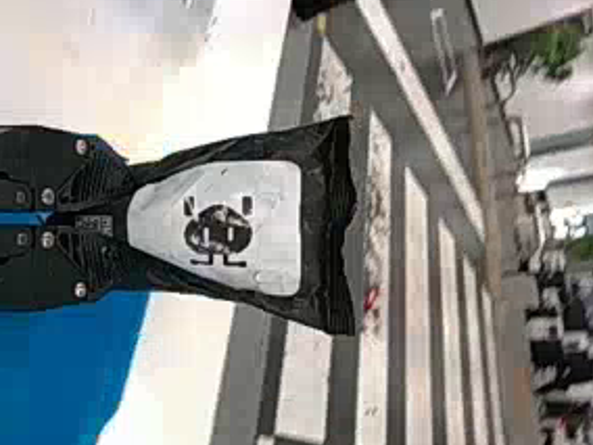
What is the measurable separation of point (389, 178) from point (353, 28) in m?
1.138

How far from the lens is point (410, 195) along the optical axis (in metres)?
3.738

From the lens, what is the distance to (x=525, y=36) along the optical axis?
22.178 feet

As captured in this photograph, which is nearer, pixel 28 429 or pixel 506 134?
pixel 28 429

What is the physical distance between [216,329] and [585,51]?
25.086 ft

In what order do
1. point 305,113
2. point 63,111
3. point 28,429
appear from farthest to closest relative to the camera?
point 305,113
point 63,111
point 28,429

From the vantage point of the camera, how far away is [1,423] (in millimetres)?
280

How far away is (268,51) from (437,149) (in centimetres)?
442.3

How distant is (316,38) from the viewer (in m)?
2.744

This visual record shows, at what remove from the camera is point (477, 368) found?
462.9 centimetres

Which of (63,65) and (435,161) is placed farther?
(435,161)

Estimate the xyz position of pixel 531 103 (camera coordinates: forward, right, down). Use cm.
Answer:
(687.0, 350.6, -178.6)

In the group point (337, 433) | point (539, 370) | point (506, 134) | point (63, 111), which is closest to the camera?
point (63, 111)

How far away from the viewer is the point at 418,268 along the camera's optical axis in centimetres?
359.7

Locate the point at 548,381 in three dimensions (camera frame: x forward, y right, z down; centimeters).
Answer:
(620.6, 336.1, 212.7)

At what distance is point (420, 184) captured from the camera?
13.230ft

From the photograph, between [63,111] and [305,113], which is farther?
[305,113]

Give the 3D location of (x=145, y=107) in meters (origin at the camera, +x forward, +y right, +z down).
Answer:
(0.440, -0.150, -0.114)

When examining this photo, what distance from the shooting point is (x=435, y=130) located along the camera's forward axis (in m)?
4.830

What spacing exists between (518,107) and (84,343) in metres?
7.733

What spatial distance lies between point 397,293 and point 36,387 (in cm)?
299.0

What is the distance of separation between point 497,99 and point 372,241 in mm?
5297

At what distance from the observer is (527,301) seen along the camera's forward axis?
252.38 inches
